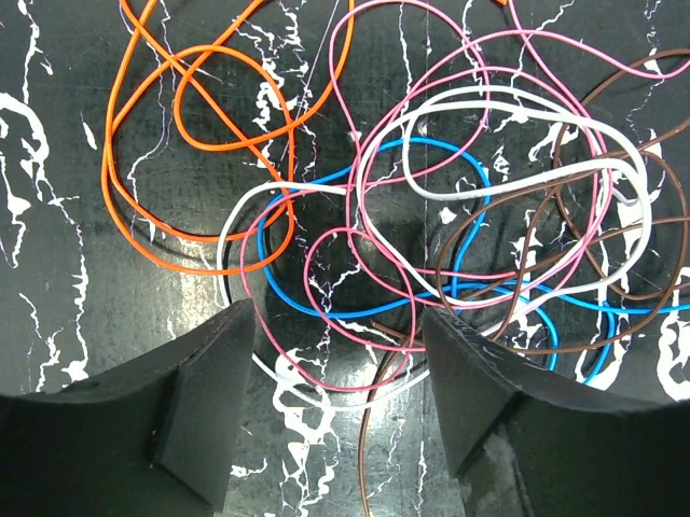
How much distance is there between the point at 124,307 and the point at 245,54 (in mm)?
111

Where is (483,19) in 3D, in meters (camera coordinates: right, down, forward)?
(0.053, -0.095, 0.162)

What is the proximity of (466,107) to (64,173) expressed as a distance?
6.26 inches

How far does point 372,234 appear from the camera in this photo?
0.167 m

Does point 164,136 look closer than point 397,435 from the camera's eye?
Yes

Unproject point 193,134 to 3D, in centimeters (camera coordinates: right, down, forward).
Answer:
(-5.9, -5.0, 16.2)

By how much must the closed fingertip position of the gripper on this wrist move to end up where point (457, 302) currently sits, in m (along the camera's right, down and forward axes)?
(0.046, -0.003, 0.018)

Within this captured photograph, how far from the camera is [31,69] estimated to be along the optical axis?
0.156m

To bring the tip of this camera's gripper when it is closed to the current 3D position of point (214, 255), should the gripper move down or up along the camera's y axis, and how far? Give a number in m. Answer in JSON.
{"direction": "up", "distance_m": 0.022}

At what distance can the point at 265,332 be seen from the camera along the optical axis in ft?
0.567

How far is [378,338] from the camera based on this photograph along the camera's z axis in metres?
0.176

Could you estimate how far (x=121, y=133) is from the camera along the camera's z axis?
16.0 centimetres

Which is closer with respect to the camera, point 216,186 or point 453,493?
point 216,186

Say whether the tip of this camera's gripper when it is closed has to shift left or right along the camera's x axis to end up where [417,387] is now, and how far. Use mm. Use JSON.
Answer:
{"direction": "right", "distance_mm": 32}

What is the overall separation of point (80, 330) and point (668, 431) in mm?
190

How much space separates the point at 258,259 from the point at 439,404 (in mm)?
88

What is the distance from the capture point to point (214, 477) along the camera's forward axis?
0.104 m

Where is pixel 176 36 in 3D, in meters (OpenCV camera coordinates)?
(-0.064, -0.086, 0.157)

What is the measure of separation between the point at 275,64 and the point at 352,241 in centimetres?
7.4

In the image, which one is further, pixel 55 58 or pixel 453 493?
pixel 453 493

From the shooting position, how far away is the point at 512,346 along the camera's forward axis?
0.180m

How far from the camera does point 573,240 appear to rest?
0.176 meters

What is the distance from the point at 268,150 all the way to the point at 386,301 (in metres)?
0.077

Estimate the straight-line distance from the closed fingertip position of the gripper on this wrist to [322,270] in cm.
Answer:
2.8

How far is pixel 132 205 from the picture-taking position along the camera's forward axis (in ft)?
0.536
